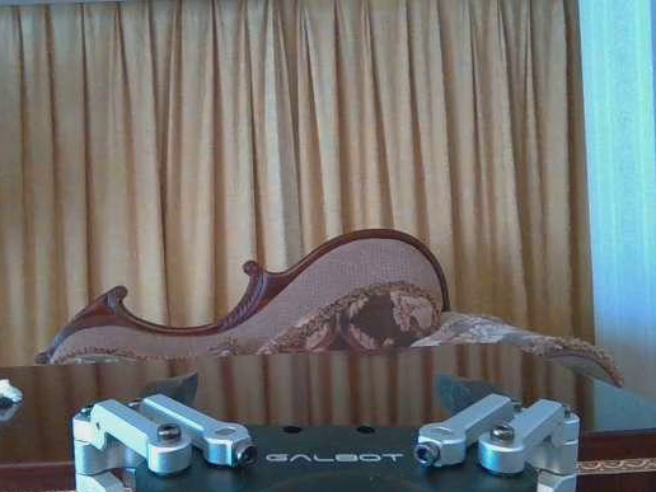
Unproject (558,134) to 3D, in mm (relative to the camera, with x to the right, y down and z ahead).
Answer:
(1236, -599, 2784)

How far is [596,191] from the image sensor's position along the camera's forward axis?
7.474ft

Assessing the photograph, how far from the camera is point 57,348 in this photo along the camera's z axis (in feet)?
6.300

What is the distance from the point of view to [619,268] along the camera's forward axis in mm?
2144

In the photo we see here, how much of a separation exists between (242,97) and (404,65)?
2.900ft

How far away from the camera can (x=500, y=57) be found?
2775mm

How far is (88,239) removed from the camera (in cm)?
251.1

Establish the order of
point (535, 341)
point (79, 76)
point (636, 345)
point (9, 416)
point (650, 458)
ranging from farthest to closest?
1. point (79, 76)
2. point (636, 345)
3. point (535, 341)
4. point (9, 416)
5. point (650, 458)

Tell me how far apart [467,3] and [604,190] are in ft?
4.190

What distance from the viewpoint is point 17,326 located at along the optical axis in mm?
2460

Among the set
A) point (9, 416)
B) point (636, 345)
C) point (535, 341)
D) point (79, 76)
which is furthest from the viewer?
point (79, 76)

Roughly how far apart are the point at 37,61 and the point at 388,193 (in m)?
1.956

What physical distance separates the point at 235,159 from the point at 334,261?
2.929 feet

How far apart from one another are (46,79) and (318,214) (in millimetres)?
1577

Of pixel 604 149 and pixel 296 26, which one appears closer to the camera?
pixel 604 149

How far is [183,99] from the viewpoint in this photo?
2597 mm

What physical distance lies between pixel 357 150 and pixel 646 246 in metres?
1.375

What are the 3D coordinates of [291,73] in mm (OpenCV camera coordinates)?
(-195, -916, 2671)

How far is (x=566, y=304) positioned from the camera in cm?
275.3

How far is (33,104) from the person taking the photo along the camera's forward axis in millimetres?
2496

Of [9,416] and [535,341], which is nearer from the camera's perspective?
[9,416]

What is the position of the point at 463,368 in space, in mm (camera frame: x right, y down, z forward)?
(194, 176, 724)

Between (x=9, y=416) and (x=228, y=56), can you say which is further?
(x=228, y=56)
